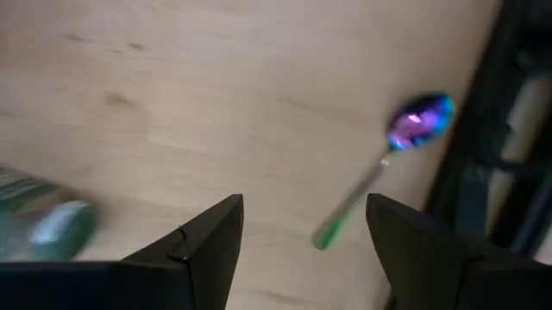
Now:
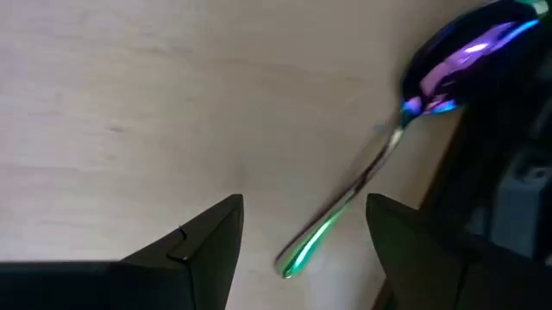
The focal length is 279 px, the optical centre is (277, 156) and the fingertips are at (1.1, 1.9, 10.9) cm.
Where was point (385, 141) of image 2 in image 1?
[381, 162]
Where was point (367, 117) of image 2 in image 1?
[368, 147]
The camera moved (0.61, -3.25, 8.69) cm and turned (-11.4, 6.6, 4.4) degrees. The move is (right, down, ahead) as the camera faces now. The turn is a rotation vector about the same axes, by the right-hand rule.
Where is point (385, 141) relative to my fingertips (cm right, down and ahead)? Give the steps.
Same point in image 1: (381, 162)
Lens distortion: small
With the camera's turn undone = (381, 162) rotated by (11.4, -6.6, -4.4) degrees = (345, 100)
Disparity in y = 100 − 141 = -41 px
Pixels from centre = 100 − 156 = -56 px
Depth = (focal length × move down − pixels from centre × move ahead) / disparity = (279 × (-3.25) − (-56) × 8.69) / (-41) = (-906.75 − (-486.64)) / (-41) = -420.11 / (-41) = 10.2 cm
Right of the camera = (x − centre x) × depth / focal length = (385 − 277) × 10.2 / 279 = 3.9 cm
Down from the camera = (y − centre y) × depth / focal length = (141 − 156) × 10.2 / 279 = -0.5 cm
From the fingertips = (right, down, depth) − fingertips = (3.9, -0.5, 10.2) − (1.1, 1.9, 10.9) = (2.8, -2.4, -0.7) cm
Would closing now pinch that exact spot? no
